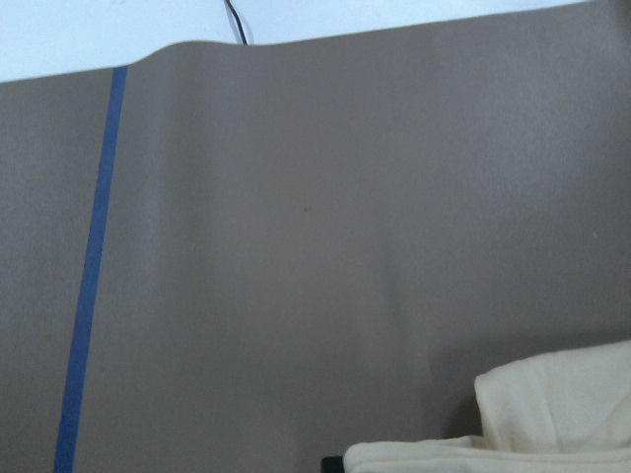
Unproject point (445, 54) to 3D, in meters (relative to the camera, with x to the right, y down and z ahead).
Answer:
(0.075, -0.107, 0.266)

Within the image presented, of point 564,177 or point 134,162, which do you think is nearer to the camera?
point 564,177

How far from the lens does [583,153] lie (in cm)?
23.3

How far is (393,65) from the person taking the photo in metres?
0.268

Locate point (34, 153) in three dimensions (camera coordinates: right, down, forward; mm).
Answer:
(-172, -53, 279)

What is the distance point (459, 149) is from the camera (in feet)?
0.797

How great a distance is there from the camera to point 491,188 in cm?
23.3

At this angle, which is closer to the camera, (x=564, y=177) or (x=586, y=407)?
(x=586, y=407)

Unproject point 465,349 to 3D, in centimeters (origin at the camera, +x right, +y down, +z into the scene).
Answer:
(6.7, 5.0, 20.6)

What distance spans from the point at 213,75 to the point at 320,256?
0.450ft

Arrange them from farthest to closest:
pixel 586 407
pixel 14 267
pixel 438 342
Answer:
1. pixel 14 267
2. pixel 438 342
3. pixel 586 407

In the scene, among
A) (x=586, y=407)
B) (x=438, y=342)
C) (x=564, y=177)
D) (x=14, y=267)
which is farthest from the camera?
(x=14, y=267)

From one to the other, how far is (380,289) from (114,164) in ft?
0.557

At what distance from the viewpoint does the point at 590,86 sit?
24.6 centimetres

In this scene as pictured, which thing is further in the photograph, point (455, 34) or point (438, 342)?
point (455, 34)

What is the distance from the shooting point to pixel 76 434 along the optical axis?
215 mm

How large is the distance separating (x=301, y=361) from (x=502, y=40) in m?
0.212

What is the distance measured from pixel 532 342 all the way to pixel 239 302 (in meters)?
0.138

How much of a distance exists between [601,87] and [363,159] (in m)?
0.134

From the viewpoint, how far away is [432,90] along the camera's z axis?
0.847 ft

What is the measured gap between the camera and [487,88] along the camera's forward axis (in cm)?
25.4

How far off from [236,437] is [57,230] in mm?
153

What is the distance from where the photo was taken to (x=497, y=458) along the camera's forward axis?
0.170 m
